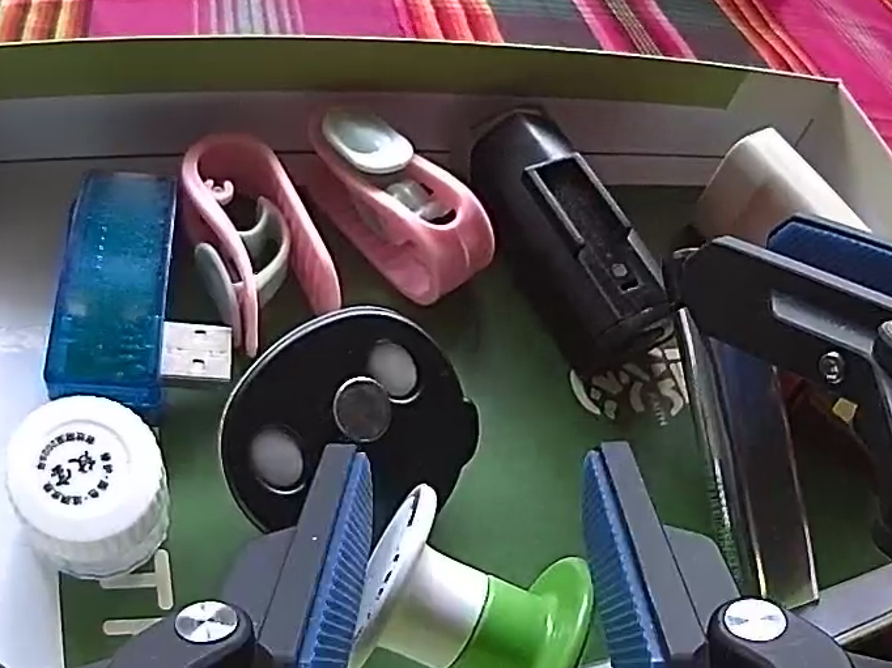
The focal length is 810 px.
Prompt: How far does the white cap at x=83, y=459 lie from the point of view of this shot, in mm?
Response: 116

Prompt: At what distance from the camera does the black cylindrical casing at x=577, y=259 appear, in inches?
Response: 6.8

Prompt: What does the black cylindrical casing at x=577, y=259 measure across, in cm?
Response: 2.9

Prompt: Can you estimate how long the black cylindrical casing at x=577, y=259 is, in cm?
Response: 6.3

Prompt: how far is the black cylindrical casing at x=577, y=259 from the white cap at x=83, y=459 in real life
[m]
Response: 0.107

